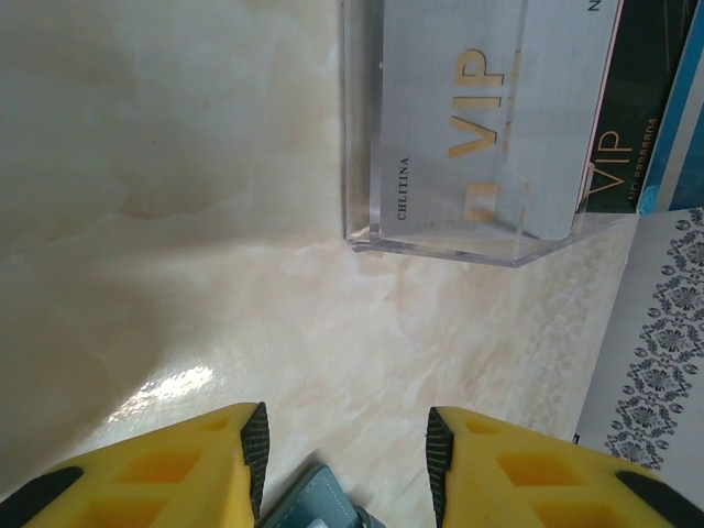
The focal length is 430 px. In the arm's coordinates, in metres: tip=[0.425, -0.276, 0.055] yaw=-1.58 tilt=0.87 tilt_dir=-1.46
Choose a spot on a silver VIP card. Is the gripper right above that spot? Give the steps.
Silver VIP card: at (484, 110)
Spot straight below the gripper: (245, 363)
Gap right in the image ~ 0.056 m
Gap up in the image ~ 0.065 m
Image right, in the arm's axes = (cos(yaw), sin(yaw)) = (cos(-1.58), sin(-1.58)) = (-0.009, -1.000)
Image up, in the arm's axes = (-sin(yaw), cos(yaw)) = (1.000, -0.009)
Move = gap right * image right + gap up * image up = 0.056 * (-0.009, -1.000) + 0.065 * (1.000, -0.009) = (0.064, -0.057) m
Target = tip + move = (0.425, -0.276) + (0.064, -0.057) = (0.489, -0.333) m
Distance to move = sqrt(0.064**2 + (-0.057)**2) = 0.086 m
Lined up (within 0.02 m)? 0.086 >= 0.02, so no
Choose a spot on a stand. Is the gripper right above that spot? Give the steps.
Stand: at (363, 132)
Spot straight below the gripper: (245, 363)
Gap right in the image ~ 0.044 m
Gap up in the image ~ 0.057 m
Image right, in the arm's axes = (cos(yaw), sin(yaw)) = (cos(-1.58), sin(-1.58)) = (-0.009, -1.000)
Image up, in the arm's axes = (-sin(yaw), cos(yaw)) = (1.000, -0.009)
Move = gap right * image right + gap up * image up = 0.044 * (-0.009, -1.000) + 0.057 * (1.000, -0.009) = (0.057, -0.045) m
Target = tip + move = (0.425, -0.276) + (0.057, -0.045) = (0.482, -0.321) m
Distance to move = sqrt(0.057**2 + (-0.045)**2) = 0.073 m
Lined up (within 0.02 m)? 0.073 >= 0.02, so no
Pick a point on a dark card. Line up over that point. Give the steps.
Dark card: at (633, 132)
Spot straight below the gripper: (245, 363)
Gap right in the image ~ 0.100 m
Gap up in the image ~ 0.058 m
Image right, in the arm's axes = (cos(yaw), sin(yaw)) = (cos(-1.58), sin(-1.58)) = (-0.009, -1.000)
Image up, in the arm's axes = (-sin(yaw), cos(yaw)) = (1.000, -0.009)
Move = gap right * image right + gap up * image up = 0.100 * (-0.009, -1.000) + 0.058 * (1.000, -0.009) = (0.057, -0.101) m
Target = tip + move = (0.425, -0.276) + (0.057, -0.101) = (0.482, -0.377) m
Distance to move = sqrt(0.057**2 + (-0.101)**2) = 0.116 m
Lined up before the move (within 0.02 m)? 0.116 >= 0.02, so no
